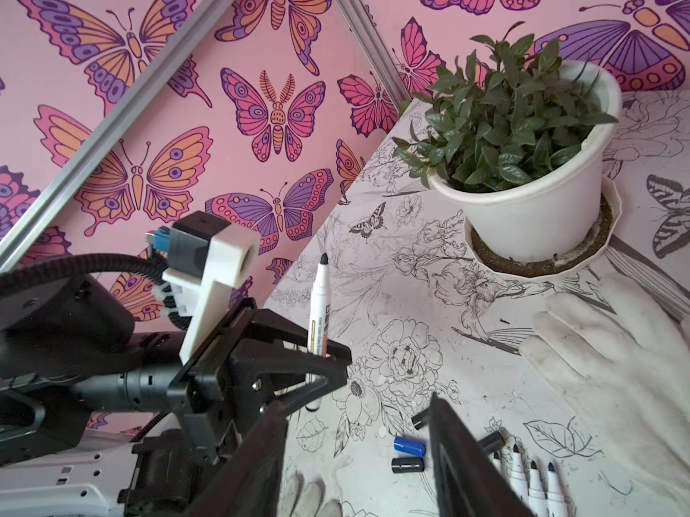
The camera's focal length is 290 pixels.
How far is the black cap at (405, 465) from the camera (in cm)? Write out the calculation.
Actual size ≈ 3.6 cm
Edges: (391, 466), (423, 464)
Size in pixels = √((423 − 391)² + (466 − 464)²) = 32 px
Distance from the camera = focal length × actual size ÷ size in pixels = 290 × 3.6 ÷ 32 = 32.6 cm
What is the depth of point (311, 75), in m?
0.623
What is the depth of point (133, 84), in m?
0.461
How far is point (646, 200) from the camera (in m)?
0.310
